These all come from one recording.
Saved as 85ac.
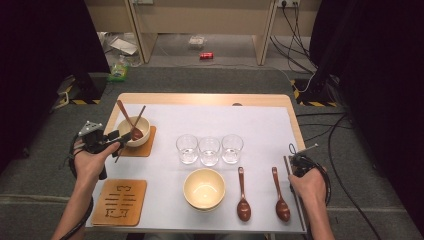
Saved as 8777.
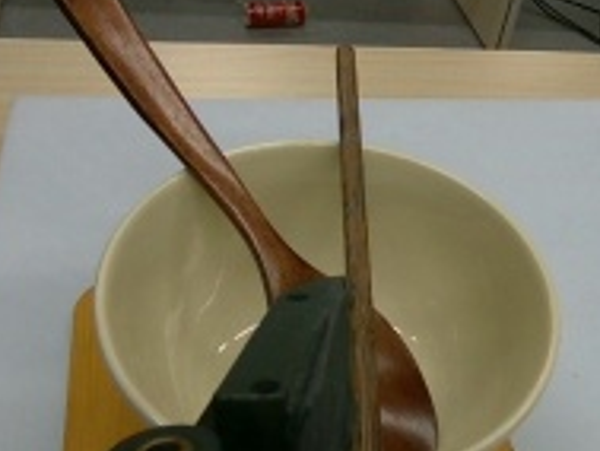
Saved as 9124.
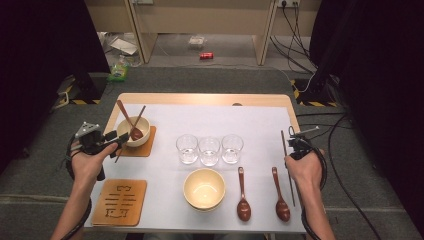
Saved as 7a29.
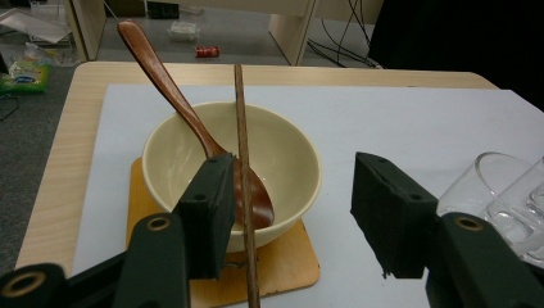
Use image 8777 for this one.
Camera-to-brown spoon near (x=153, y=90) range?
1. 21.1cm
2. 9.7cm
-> 1
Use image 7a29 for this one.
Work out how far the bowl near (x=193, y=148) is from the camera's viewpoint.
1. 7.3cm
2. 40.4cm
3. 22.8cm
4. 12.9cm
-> 3
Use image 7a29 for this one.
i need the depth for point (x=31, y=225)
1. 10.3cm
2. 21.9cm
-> 2
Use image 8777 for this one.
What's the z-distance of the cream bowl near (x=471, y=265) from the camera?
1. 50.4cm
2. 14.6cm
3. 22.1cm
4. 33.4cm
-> 3
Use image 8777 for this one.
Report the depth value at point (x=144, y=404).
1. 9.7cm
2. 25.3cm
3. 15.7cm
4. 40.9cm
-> 3
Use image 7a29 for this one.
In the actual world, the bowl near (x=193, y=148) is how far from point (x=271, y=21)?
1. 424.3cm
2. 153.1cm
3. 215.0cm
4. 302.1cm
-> 3
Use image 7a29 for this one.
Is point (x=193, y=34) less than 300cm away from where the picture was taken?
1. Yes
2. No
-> 1
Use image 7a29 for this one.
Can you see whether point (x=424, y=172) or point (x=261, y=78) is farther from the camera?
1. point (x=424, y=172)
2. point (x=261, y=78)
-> 2
